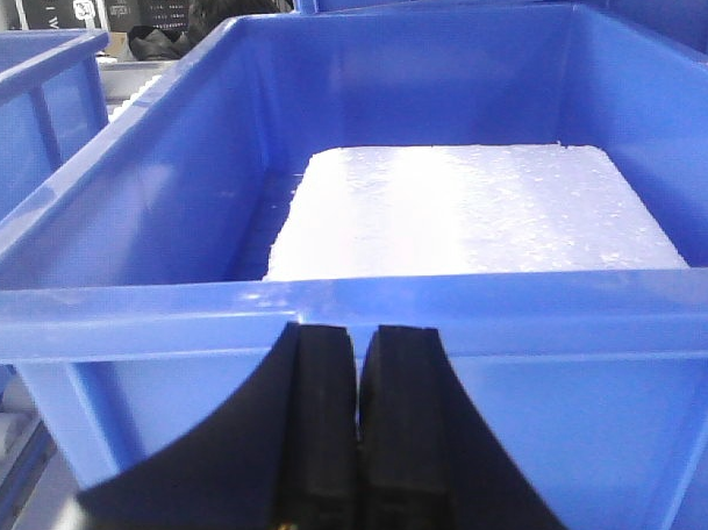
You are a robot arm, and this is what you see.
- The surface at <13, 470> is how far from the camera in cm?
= 33.3
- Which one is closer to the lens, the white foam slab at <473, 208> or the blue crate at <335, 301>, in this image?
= blue crate
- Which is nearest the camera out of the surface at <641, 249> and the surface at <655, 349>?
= surface at <655, 349>
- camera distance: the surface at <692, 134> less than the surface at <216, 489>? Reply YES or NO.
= NO
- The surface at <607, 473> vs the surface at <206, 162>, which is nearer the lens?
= surface at <607, 473>
